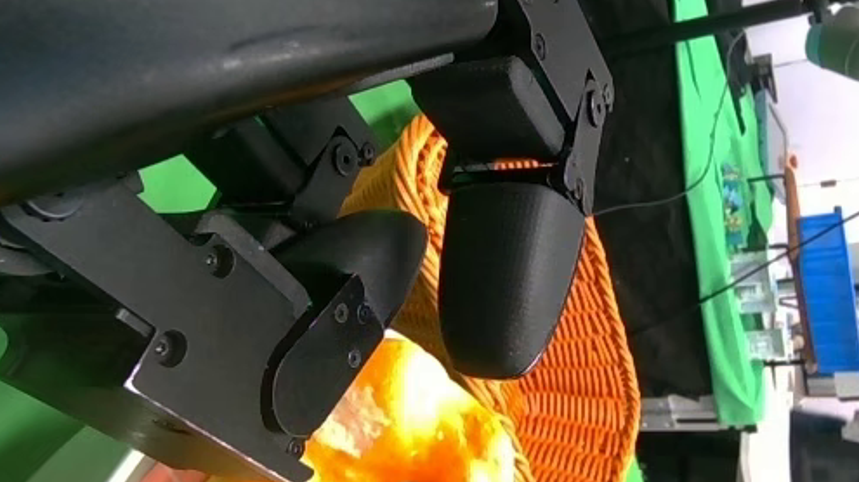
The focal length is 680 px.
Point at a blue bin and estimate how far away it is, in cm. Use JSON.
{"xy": [823, 259], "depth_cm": 107.4}
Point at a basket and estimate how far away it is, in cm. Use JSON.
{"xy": [568, 415], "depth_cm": 51.2}
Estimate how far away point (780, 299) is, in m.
1.094
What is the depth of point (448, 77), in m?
0.115
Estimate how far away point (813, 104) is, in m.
2.011
